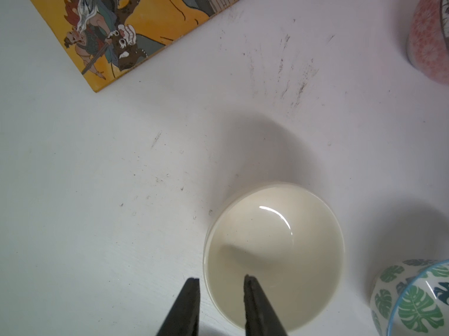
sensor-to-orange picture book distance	7.0 in
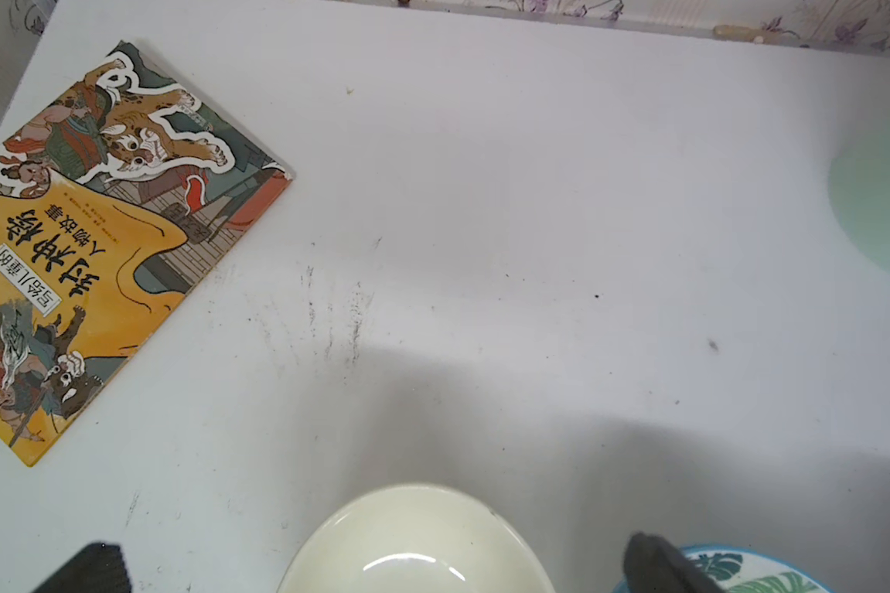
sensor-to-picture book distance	13.2 in
